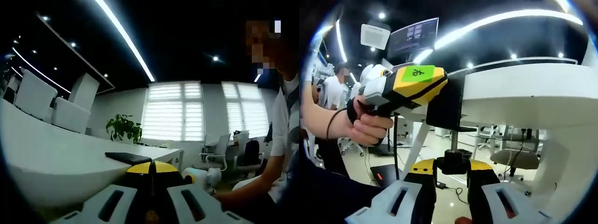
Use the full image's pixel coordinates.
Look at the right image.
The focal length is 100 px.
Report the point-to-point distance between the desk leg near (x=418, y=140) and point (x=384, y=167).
708 mm
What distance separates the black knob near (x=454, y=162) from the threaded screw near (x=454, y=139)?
26 mm
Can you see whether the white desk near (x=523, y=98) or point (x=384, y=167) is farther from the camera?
Point (x=384, y=167)
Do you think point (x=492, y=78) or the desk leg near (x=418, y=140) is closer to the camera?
Point (x=492, y=78)
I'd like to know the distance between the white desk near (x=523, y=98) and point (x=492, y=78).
27 mm
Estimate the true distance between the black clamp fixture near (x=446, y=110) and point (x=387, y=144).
1899 mm
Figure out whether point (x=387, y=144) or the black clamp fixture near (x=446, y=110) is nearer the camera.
The black clamp fixture near (x=446, y=110)
